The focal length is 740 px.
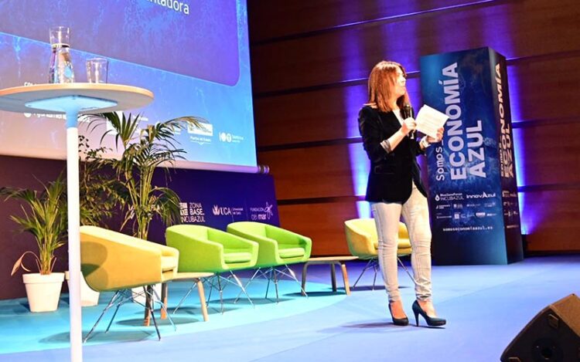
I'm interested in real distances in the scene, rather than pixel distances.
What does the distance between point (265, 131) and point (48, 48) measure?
5.15m

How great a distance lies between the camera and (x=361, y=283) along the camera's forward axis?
23.4 ft

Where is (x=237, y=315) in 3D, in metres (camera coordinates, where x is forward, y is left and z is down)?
(5.23, 0.37, 0.95)

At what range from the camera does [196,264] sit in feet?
18.0

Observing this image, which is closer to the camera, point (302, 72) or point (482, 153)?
point (482, 153)

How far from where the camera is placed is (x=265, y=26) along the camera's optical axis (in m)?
11.3

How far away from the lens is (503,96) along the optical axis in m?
8.91

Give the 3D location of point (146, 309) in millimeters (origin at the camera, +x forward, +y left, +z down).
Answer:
(4938, 959, 864)

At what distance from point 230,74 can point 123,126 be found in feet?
9.74

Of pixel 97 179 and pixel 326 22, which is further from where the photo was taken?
pixel 326 22

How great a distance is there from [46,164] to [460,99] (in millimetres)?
4706

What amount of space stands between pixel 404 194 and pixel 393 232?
22cm

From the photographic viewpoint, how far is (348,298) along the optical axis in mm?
5848

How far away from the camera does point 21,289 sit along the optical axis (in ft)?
21.6

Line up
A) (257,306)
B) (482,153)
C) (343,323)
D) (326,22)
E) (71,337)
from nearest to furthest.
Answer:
1. (71,337)
2. (343,323)
3. (257,306)
4. (482,153)
5. (326,22)

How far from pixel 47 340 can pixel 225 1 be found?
551 cm

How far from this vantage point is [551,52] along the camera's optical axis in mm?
9203

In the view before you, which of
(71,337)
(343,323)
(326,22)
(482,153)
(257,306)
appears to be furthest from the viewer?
(326,22)

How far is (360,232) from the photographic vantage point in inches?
259

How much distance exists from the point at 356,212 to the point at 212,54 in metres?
3.36

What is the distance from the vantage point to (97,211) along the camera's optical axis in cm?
614

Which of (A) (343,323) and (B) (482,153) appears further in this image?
(B) (482,153)

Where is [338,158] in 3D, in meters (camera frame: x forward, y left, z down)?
(10.70, -0.70, -0.33)
